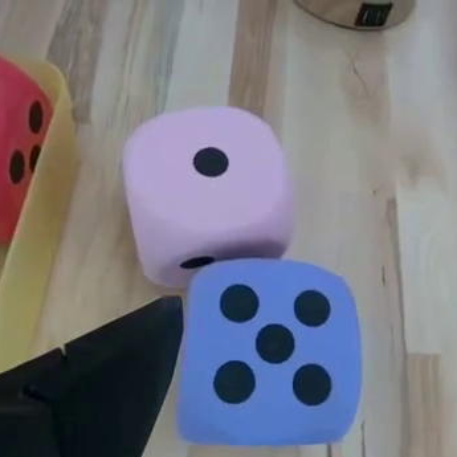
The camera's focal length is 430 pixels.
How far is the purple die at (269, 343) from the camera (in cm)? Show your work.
True span ≈ 7.7 cm
Edge pixels: (269, 260), (269, 444)
Span in the image = 444 - 260 = 184 px
Depth = focal length * true span / span in the image = 430 * 7.7 / 184 = 18.0 cm
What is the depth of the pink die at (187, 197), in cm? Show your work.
True span ≈ 7.7 cm
Edge pixels: (130, 209), (288, 176)
Span in the image = sqrt((288 - 130)^2 + (209 - 176)^2) = 161 px
Depth = focal length * true span / span in the image = 430 * 7.7 / 161 = 20.6 cm
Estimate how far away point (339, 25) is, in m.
0.376
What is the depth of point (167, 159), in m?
0.208
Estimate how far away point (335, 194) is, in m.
0.313
